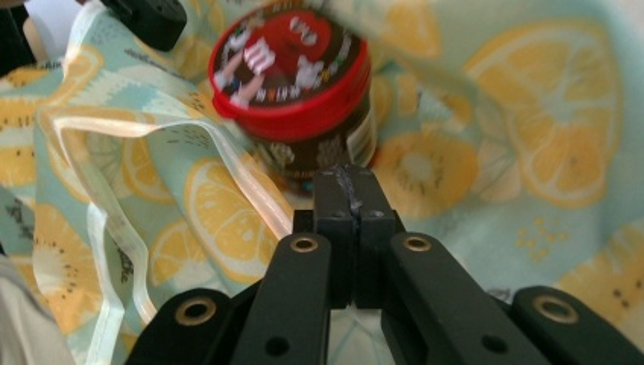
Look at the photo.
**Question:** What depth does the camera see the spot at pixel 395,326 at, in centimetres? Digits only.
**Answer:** 7.4

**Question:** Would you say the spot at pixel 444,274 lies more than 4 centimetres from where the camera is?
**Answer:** Yes

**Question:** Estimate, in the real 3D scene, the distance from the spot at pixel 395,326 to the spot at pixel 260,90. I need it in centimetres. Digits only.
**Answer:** 8.8

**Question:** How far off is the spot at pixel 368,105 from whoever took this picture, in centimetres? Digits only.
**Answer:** 13.7

